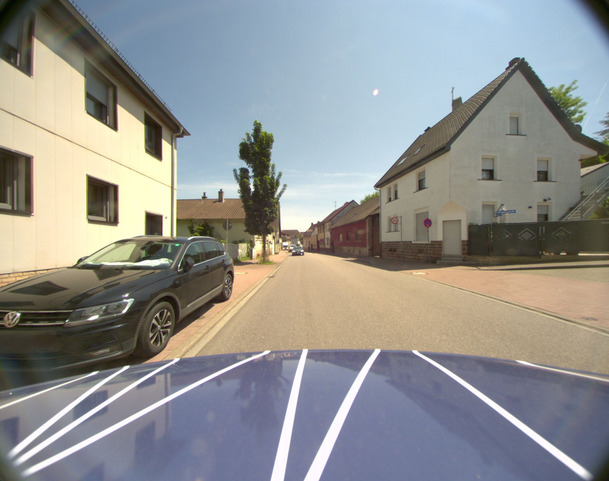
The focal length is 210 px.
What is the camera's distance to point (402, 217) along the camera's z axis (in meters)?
17.3

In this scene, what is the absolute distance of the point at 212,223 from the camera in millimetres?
20275

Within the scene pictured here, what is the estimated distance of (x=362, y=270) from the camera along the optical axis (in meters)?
13.0

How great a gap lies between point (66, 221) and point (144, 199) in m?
2.74

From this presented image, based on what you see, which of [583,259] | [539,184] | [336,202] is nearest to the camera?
[583,259]

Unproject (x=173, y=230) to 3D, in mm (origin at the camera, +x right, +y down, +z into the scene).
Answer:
(-5658, -541, 9164)

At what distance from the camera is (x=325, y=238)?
47.2m

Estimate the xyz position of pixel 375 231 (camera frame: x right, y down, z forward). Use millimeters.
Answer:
(7762, -1296, 23783)

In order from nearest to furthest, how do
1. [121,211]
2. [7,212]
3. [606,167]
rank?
[7,212], [121,211], [606,167]

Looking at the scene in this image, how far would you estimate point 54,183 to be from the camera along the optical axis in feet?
15.0

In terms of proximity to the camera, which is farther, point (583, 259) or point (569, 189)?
point (569, 189)

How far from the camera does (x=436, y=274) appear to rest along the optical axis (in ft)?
35.2

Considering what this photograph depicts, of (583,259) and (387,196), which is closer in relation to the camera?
(583,259)

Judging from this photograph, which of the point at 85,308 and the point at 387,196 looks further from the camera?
the point at 387,196

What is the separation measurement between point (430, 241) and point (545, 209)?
7.11 m

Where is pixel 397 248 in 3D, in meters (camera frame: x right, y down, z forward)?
(7.89, 0.51, 18.32)

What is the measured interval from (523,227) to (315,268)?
1295cm

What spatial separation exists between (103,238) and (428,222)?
1583 centimetres

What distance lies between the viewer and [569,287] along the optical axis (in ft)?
22.7

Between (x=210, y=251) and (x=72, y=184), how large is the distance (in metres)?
3.53

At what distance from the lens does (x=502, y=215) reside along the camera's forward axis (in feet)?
36.9

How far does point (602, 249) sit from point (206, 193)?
30.8m

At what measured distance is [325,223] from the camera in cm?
4540
